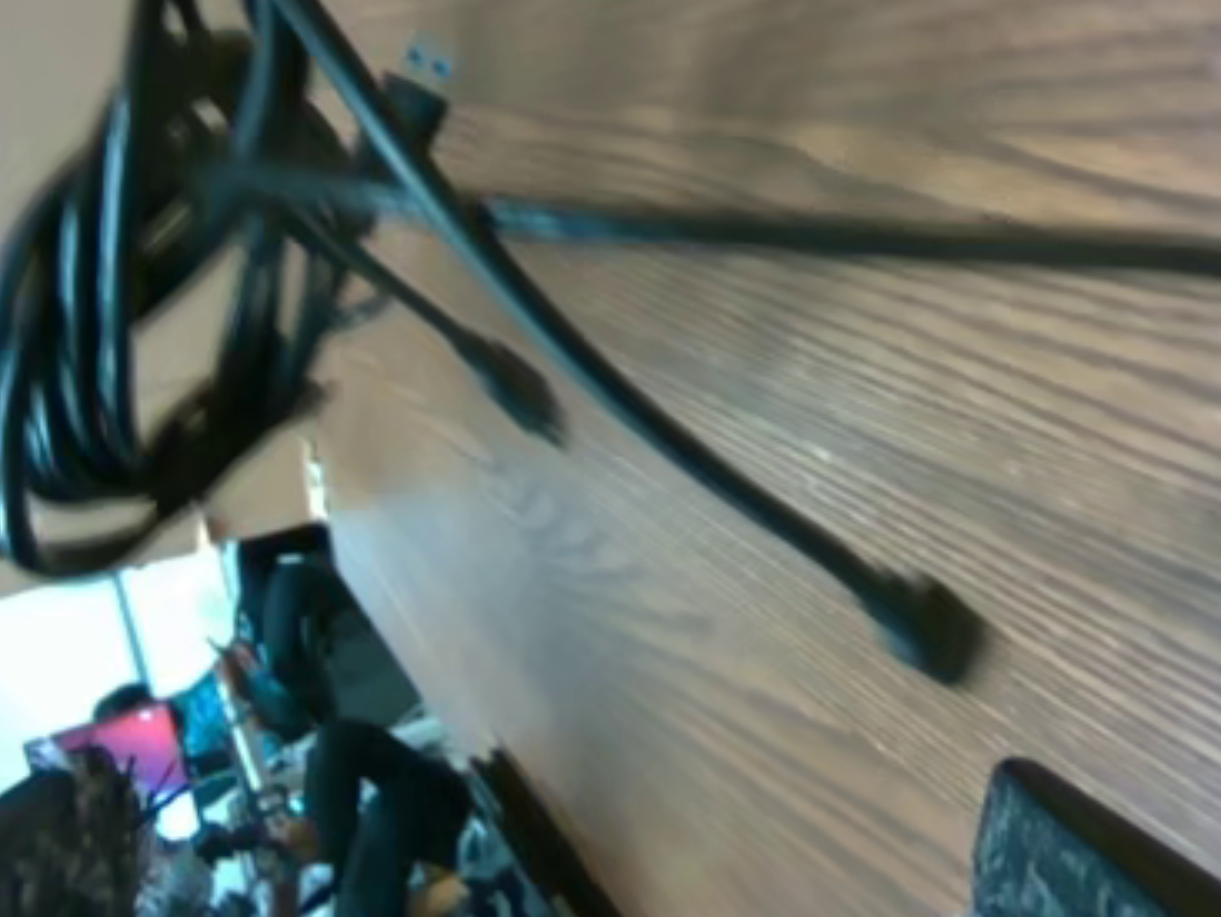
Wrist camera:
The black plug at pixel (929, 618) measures 0.03 m across.
